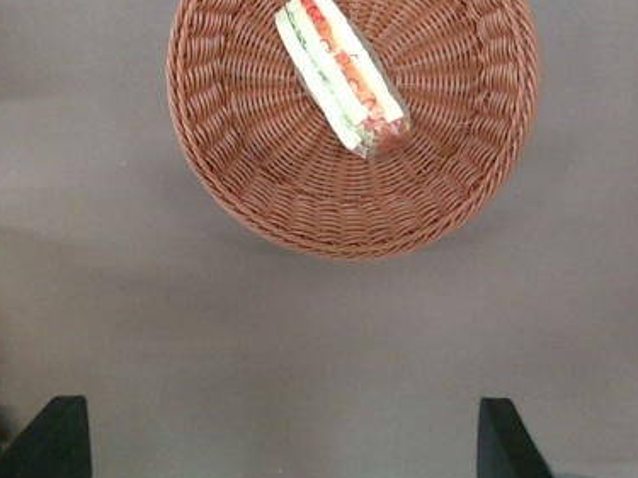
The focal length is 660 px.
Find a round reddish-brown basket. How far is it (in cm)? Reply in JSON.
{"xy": [232, 119], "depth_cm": 57.5}
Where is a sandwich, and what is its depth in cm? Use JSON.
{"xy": [341, 72], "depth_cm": 47.3}
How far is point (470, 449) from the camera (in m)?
0.674
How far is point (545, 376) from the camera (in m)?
0.648
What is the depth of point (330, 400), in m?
0.663
